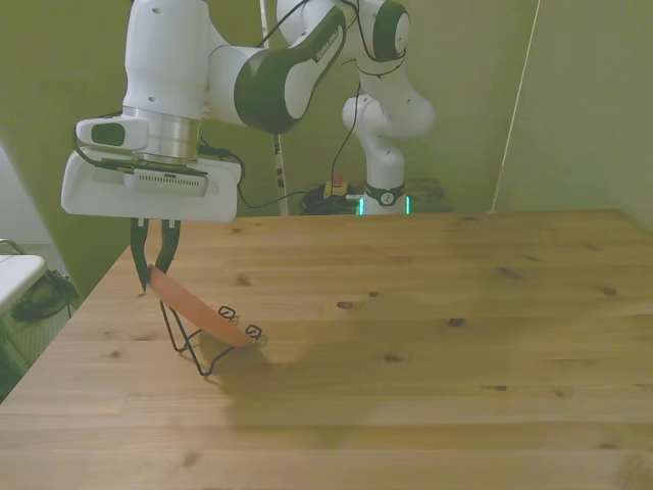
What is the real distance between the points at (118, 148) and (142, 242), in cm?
11.9
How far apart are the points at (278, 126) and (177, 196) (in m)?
0.151
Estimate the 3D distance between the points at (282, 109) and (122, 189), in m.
0.204
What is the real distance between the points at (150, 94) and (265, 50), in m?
0.138
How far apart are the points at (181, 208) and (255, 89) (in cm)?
17.2
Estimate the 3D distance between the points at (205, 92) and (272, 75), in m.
0.099
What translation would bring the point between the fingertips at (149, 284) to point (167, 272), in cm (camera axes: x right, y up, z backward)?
2.6, 1.6, 0.4
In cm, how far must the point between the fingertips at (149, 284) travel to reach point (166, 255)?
4.8
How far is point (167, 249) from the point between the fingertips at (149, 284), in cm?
5.6
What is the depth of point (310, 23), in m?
0.533
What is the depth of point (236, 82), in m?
0.460
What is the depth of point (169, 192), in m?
0.484
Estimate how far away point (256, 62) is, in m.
0.447
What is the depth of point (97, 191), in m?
0.444
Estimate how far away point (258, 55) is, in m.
0.453
